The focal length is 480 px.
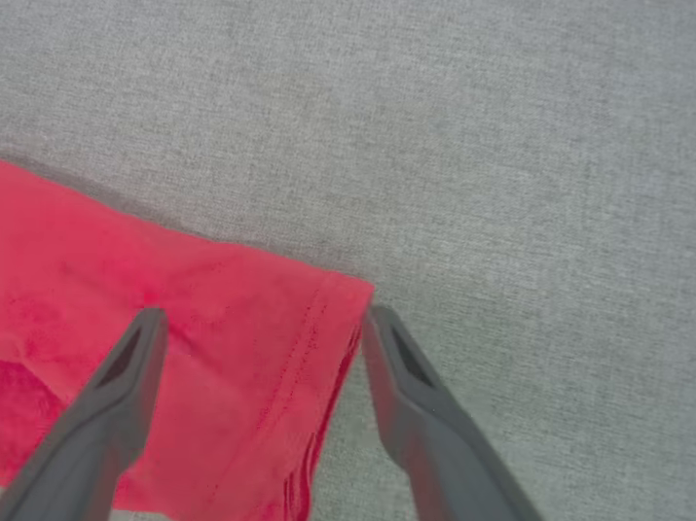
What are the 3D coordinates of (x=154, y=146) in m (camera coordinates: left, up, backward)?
(0.083, 0.050, -0.194)

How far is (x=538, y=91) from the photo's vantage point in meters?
0.213

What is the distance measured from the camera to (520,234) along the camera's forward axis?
200 mm

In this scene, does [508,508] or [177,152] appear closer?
[508,508]

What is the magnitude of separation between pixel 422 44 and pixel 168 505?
8.20 inches

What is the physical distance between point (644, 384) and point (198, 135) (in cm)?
19.6

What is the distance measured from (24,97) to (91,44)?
0.131 feet

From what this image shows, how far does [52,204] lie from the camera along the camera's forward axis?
17.0 cm

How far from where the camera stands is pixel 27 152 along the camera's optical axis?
0.189 meters

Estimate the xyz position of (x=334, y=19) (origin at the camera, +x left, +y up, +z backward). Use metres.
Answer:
(0.006, 0.109, -0.213)

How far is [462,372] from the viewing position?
0.190 m

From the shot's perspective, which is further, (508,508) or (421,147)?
(421,147)

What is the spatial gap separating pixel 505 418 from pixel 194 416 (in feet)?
0.368

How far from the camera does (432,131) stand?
8.07 inches

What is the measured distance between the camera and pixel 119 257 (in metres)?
0.168

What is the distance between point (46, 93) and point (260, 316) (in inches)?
5.83

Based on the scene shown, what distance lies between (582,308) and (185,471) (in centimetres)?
15.5

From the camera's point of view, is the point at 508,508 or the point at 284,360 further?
the point at 284,360

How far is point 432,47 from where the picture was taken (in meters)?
0.214

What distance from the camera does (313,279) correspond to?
16.5cm

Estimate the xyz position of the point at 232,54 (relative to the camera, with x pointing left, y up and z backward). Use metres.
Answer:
(0.051, 0.093, -0.205)
